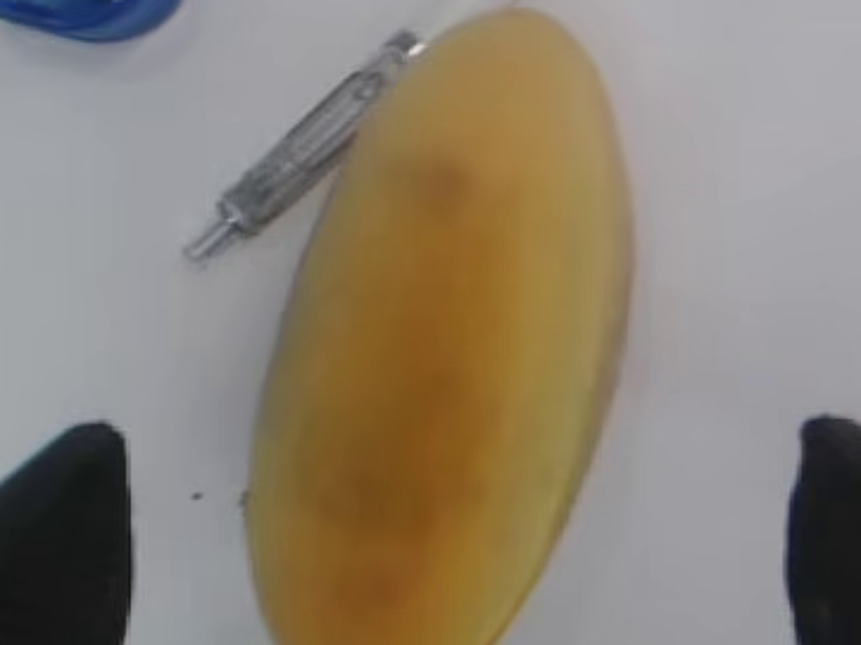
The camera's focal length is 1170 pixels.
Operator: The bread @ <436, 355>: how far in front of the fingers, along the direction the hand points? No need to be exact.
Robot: 6 cm
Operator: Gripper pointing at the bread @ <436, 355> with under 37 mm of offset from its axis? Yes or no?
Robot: Yes
